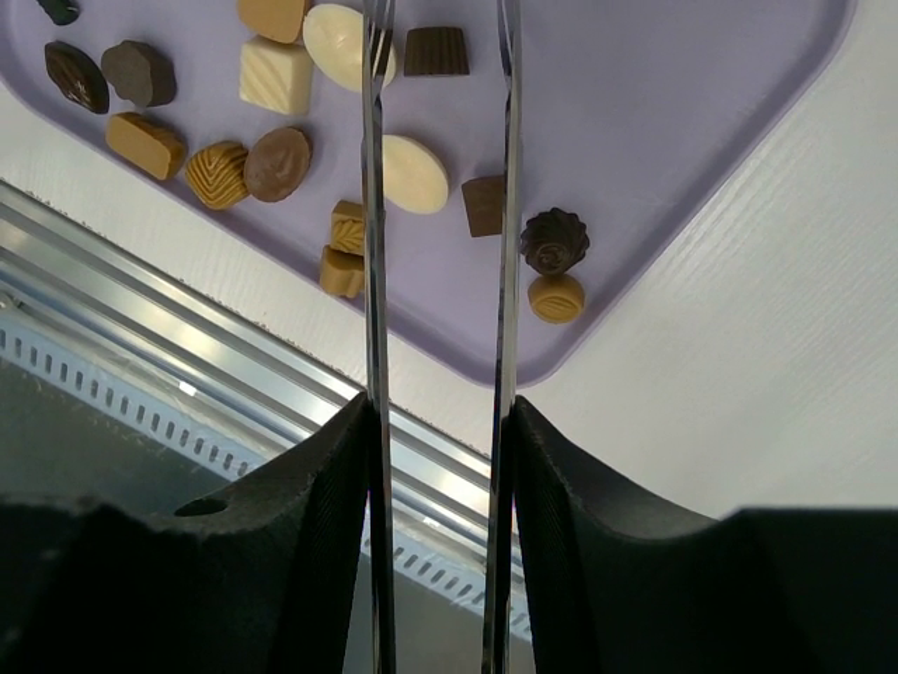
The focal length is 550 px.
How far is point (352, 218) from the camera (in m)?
0.248
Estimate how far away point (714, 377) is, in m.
0.265
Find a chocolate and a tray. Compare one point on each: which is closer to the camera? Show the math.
Chocolate: at (553, 239), depth ≈ 23.2 cm
Tray: at (650, 94), depth ≈ 20.9 cm
Compare the depths: 20.9 < 23.2
Answer: tray
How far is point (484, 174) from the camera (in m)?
0.237
